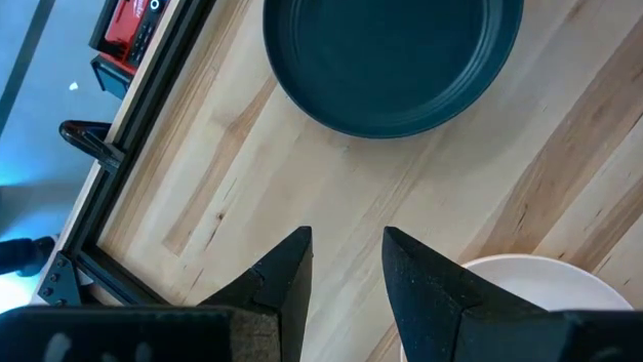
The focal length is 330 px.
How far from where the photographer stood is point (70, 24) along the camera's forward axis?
1388 millimetres

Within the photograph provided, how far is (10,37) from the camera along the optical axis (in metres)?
1.46

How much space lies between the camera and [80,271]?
354 mm

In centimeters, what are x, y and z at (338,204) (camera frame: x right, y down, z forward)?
(1.6, 2.2, 30.8)

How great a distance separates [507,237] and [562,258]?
46mm

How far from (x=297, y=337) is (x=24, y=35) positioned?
199.7 centimetres

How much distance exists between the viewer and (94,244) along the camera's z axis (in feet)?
1.21

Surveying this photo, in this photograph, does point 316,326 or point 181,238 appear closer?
point 316,326

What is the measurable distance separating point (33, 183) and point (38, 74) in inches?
19.07

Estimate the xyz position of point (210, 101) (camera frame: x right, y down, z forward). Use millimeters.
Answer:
(-110, -79, 329)

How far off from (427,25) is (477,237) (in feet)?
0.60

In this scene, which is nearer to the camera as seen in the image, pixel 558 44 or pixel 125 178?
pixel 558 44

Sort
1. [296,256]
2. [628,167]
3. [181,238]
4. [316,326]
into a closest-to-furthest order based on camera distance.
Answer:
[296,256]
[628,167]
[316,326]
[181,238]

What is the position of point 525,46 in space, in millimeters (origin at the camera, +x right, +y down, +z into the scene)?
(164, -108, 266)

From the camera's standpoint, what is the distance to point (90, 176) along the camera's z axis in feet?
1.13

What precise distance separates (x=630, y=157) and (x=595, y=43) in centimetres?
9.2

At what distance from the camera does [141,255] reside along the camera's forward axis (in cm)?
35.9

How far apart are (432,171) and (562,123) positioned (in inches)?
4.21

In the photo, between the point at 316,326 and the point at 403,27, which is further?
the point at 316,326

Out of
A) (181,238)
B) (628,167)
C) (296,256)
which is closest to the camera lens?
(296,256)

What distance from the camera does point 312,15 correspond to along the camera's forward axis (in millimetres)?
288

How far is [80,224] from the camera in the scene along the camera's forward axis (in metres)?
0.35

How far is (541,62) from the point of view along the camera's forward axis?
0.26 m
